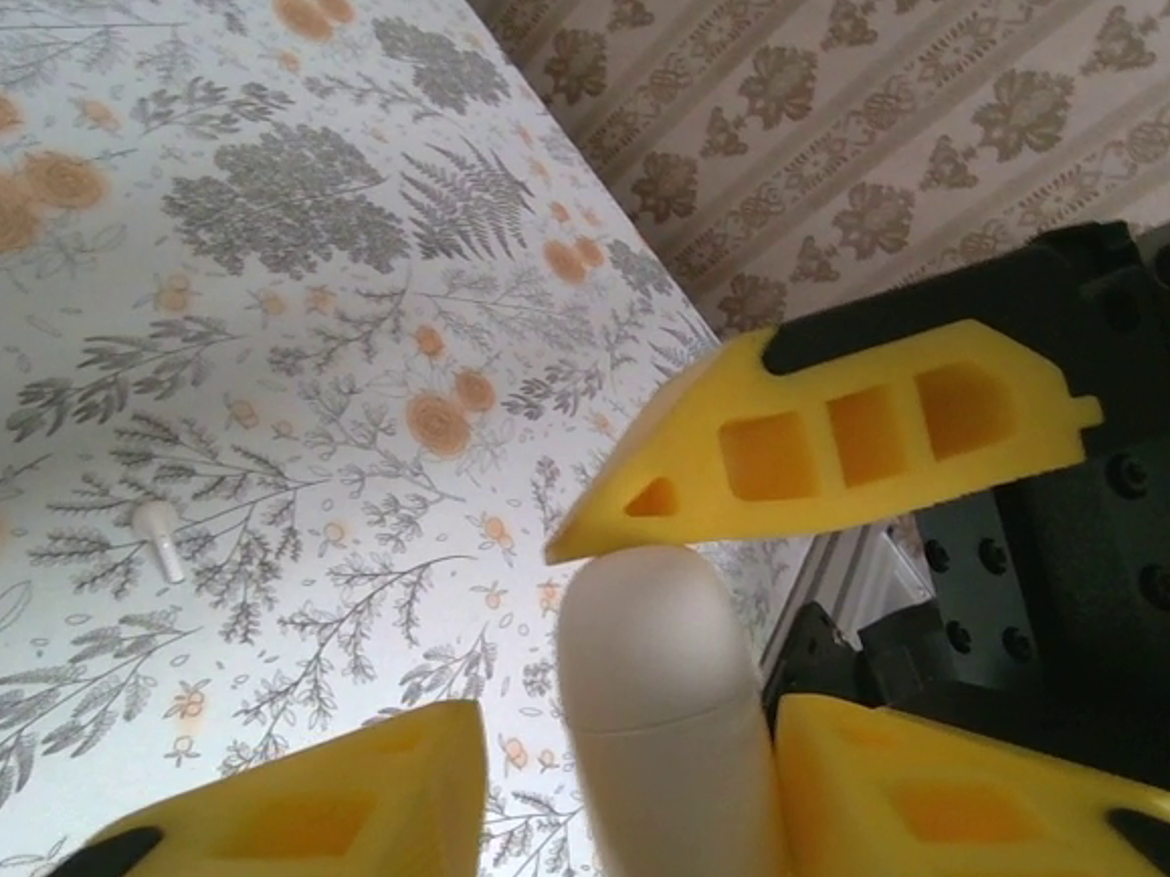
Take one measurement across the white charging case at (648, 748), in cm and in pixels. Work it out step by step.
True size ≈ 2.0 cm
Endpoints: (577, 761), (766, 727)
Size in the image = √((766 − 577)² + (761 − 727)²) = 192 px
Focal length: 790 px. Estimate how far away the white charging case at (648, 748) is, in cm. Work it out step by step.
Depth = focal length × true size ÷ size in the image = 790 × 2.0 ÷ 192 = 8.2 cm
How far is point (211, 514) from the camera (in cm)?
32.6
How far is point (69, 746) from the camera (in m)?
0.26
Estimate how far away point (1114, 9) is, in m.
0.56
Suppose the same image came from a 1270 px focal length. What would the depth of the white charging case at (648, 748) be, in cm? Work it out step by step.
Depth = focal length × true size ÷ size in the image = 1270 × 2.0 ÷ 192 = 13.2 cm
